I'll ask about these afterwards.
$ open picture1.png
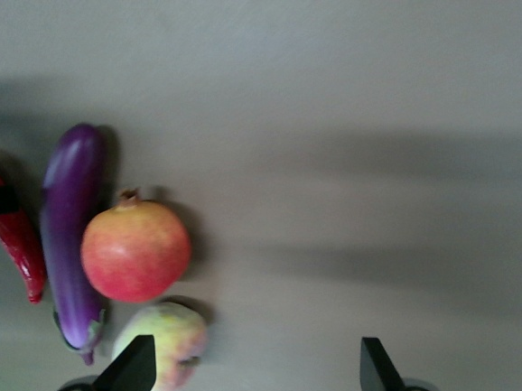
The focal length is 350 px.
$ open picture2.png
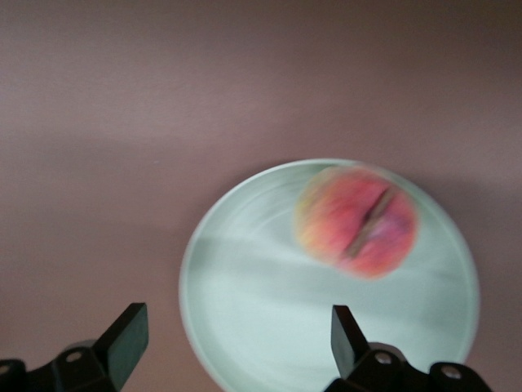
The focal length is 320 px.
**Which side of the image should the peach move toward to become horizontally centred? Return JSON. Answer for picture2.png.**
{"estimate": "left"}

